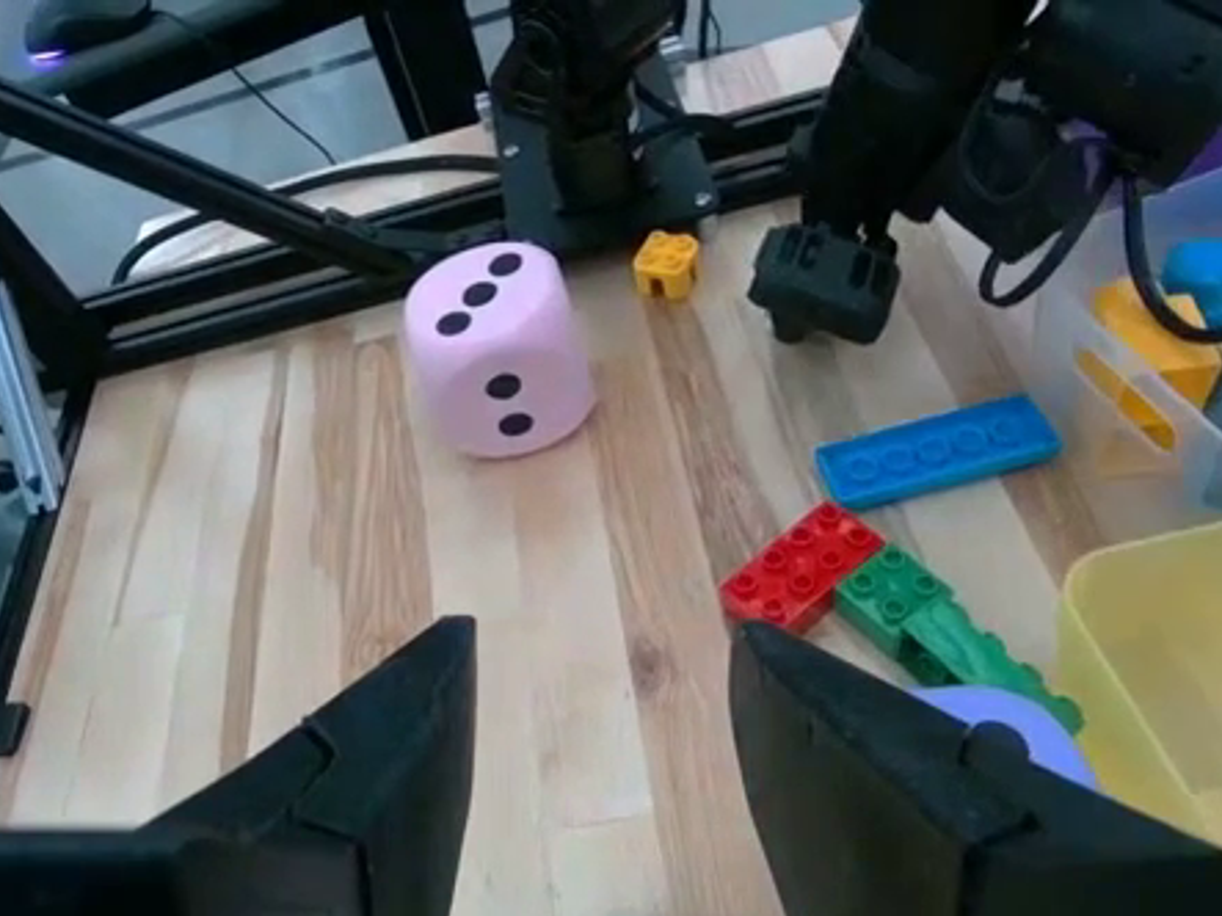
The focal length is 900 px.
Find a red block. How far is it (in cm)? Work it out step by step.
Location: (782, 589)
Endpoints: (771, 543), (831, 604)
Size in the image = √((831 − 771)² + (604 − 543)²) = 86 px
Actual size ≈ 3.4 cm
Distance = focal length × actual size / size in the image = 900 × 3.4 / 86 = 35.6 cm
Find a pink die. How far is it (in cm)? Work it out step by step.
Location: (495, 343)
Endpoints: (466, 251), (527, 451)
Size in the image = √((527 − 466)² + (451 − 251)²) = 209 px
Actual size ≈ 10.4 cm
Distance = focal length × actual size / size in the image = 900 × 10.4 / 209 = 44.8 cm
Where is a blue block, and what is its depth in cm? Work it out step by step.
Location: (936, 453)
Endpoints: (826, 482), (1048, 423)
Size in the image = √((1048 − 826)² + (482 − 423)²) = 230 px
Actual size ≈ 9.8 cm
Distance = focal length × actual size / size in the image = 900 × 9.8 / 230 = 38.3 cm
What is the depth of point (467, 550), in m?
0.442
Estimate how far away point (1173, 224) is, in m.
0.369
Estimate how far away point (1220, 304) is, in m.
0.359
